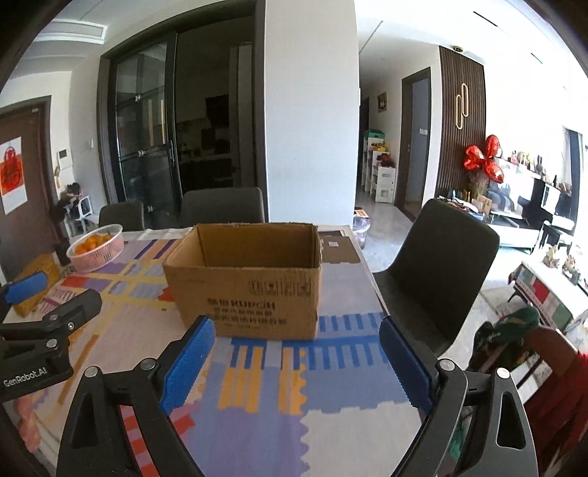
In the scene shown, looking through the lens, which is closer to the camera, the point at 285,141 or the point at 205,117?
the point at 285,141

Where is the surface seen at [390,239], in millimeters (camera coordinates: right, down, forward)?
(1048, -144, 2395)

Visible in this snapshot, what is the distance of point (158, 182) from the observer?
5.211ft

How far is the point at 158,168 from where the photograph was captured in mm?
1527

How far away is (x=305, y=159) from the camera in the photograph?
138.4 centimetres

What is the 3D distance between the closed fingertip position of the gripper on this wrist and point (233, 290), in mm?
197

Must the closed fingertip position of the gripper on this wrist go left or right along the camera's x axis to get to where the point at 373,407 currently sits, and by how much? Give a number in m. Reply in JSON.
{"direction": "right", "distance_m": 0.105}

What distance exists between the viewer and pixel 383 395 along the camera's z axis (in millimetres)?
263

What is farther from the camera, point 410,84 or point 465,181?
point 410,84

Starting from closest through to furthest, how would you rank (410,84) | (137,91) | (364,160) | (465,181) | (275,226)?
(275,226) < (137,91) < (465,181) < (410,84) < (364,160)

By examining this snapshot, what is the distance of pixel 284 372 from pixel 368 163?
13.438 feet

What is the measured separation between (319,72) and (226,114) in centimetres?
257.5

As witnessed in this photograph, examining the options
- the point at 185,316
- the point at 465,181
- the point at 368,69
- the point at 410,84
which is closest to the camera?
the point at 185,316

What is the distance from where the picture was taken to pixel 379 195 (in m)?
3.497

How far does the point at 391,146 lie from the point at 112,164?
3.935m

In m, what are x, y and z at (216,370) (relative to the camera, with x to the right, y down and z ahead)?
(-0.128, 0.185, 0.305)

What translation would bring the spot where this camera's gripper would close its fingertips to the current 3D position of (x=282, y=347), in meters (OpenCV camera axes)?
(-0.027, 0.121, 0.222)

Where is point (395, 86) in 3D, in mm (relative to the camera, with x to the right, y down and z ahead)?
(1605, -2740, 2714)

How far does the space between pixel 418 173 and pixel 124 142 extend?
12.450ft

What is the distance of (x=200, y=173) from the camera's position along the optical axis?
3280 millimetres

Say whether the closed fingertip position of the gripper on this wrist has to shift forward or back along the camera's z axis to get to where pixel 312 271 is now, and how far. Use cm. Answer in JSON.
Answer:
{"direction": "forward", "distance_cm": 15.4}

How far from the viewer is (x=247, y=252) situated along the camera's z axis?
439mm

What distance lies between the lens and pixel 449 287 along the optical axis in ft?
1.940

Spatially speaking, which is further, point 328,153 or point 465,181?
point 465,181

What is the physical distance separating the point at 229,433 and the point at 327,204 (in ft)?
4.814

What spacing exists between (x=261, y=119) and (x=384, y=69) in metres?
3.077

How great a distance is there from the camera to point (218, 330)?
0.355 m
